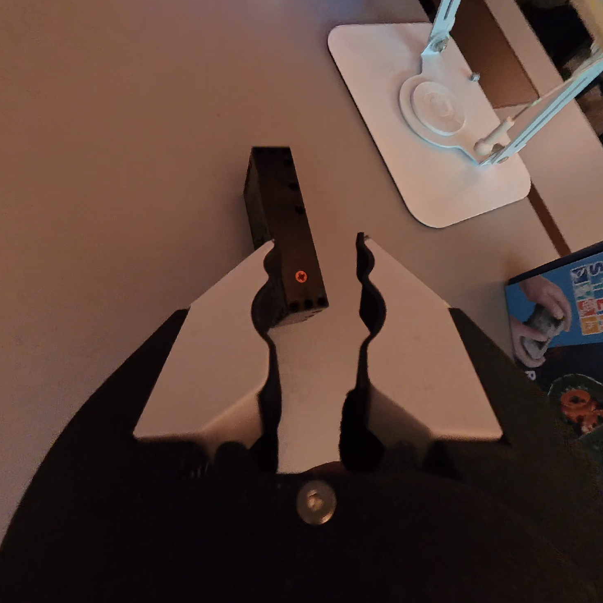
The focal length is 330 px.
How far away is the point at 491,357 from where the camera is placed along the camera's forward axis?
0.256 feet

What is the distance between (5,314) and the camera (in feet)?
0.64

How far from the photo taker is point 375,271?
10.8 centimetres

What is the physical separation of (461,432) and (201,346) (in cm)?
6.0

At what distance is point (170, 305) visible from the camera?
0.720ft

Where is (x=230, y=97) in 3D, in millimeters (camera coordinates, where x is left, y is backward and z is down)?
(58, -261, -169)

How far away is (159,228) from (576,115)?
0.51 meters

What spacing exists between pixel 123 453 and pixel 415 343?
0.212 ft

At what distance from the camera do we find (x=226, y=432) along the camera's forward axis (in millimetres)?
68

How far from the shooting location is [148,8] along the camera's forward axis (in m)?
0.26

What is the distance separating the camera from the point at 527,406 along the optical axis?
0.07 m

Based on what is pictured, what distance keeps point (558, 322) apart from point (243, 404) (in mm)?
264

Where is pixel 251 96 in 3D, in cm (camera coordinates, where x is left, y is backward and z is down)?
(4.2, -26.7, -17.5)

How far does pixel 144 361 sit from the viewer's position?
0.08m

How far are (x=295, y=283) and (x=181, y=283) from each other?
8.5cm

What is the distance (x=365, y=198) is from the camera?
27.6cm

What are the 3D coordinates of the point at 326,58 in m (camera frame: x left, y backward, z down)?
(-0.025, -0.297, -0.235)

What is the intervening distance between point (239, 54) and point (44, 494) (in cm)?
32.6
